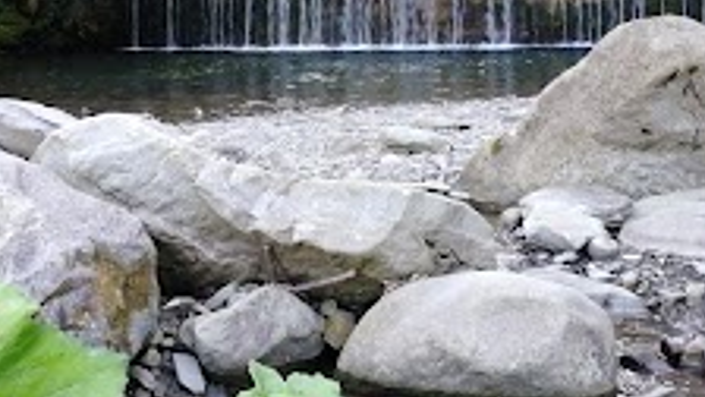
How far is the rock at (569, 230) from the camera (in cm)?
511.9
